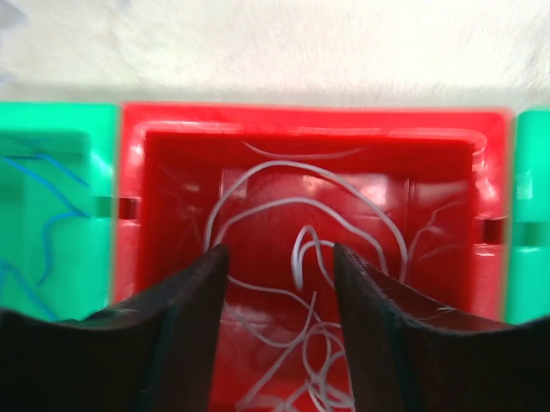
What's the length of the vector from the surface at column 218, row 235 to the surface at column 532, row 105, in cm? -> 17.1
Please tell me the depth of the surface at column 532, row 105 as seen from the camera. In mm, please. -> 165
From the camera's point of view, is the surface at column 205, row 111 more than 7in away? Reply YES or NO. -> NO
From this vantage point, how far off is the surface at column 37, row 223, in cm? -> 19.9
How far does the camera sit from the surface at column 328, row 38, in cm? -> 17.8
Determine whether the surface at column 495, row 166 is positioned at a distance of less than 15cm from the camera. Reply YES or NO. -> YES
